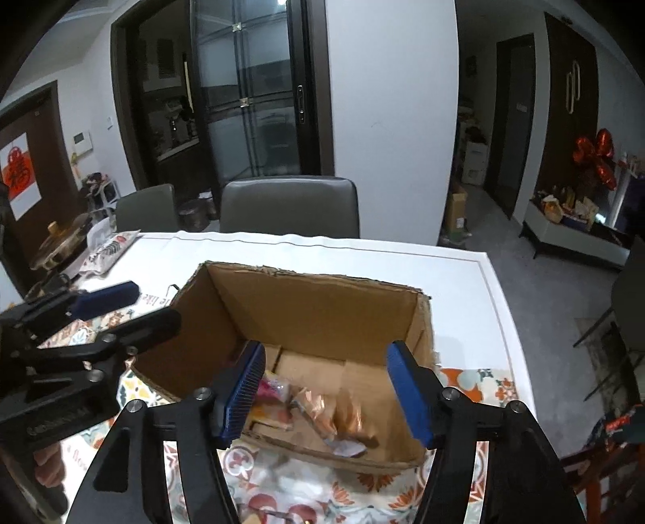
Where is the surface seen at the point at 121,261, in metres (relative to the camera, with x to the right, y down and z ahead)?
(-0.614, -0.048, 0.556)

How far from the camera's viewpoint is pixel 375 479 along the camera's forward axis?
0.659 ft

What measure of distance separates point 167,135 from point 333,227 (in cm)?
275.6

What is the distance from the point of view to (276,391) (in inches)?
10.38

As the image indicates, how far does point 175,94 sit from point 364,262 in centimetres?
312.2

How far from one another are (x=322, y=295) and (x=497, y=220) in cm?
257.9

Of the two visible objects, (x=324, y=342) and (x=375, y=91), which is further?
(x=375, y=91)

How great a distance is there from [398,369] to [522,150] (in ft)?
9.26

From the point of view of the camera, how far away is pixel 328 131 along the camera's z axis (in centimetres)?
105.2

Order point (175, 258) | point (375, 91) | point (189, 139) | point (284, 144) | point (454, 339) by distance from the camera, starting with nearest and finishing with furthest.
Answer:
point (454, 339) < point (175, 258) < point (375, 91) < point (284, 144) < point (189, 139)

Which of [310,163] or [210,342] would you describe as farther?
[310,163]

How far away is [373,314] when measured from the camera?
237mm

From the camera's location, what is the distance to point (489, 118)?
85.20 inches

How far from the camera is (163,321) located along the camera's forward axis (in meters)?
0.12

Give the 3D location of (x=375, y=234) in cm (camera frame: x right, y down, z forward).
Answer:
(28.5, -24.7, 139.7)

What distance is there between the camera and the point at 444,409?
0.07 m

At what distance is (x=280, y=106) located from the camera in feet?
3.54
